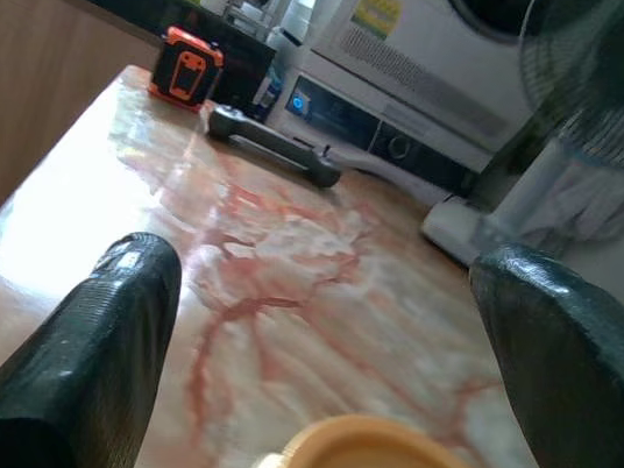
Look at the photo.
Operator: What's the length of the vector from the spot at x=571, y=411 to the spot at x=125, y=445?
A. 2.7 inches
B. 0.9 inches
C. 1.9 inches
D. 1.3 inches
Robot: A. 2.7 inches
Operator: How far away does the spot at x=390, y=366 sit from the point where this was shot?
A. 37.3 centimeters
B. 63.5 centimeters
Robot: A. 37.3 centimeters
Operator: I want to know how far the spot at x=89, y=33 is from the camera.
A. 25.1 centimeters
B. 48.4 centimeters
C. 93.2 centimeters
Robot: C. 93.2 centimeters
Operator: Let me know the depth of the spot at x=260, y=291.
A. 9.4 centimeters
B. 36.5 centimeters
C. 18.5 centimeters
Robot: B. 36.5 centimeters
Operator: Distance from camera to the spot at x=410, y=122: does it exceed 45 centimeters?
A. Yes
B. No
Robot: A. Yes
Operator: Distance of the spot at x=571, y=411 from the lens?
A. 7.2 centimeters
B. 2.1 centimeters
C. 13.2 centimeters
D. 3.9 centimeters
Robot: A. 7.2 centimeters
